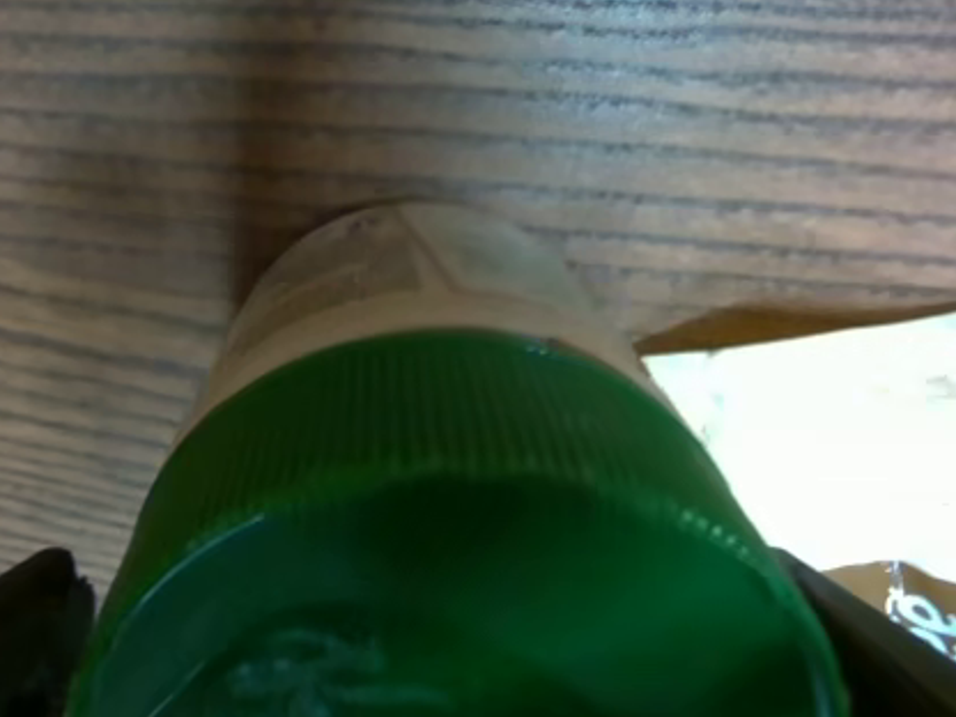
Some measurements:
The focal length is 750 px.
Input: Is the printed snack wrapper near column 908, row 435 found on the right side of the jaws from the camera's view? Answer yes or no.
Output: yes
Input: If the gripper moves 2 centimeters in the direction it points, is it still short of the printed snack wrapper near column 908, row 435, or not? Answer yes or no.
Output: yes
